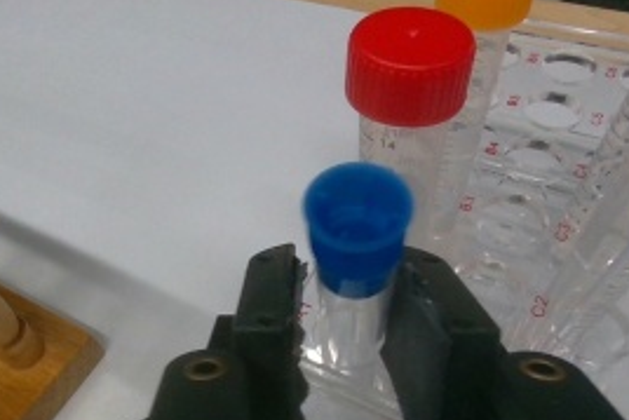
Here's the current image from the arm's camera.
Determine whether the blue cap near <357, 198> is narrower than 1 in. yes
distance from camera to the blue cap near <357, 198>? The blue cap near <357, 198> has a depth from the camera of 7.2 cm.
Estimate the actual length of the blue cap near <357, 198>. End to end, the blue cap near <357, 198> spans about 2.0 cm.
